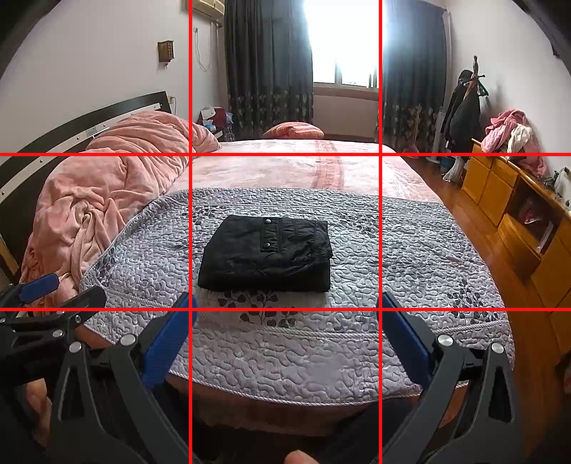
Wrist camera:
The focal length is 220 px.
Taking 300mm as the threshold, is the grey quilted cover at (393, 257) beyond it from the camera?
Yes.

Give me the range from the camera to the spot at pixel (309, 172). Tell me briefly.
Close to 1091mm.

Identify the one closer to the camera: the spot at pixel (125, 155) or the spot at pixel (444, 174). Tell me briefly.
Looks like the spot at pixel (125, 155).

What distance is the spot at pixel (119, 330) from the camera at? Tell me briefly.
The spot at pixel (119, 330) sits about 412mm away.

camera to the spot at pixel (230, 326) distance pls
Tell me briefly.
That's 453mm.

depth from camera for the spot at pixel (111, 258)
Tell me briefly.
Estimated at 563mm.

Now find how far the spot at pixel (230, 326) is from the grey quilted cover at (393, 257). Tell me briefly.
Roughly 482mm.

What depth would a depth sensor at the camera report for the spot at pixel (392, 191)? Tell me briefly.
I'd say 922mm.

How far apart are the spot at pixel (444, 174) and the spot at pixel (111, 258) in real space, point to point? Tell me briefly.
Straight line: 3459mm.

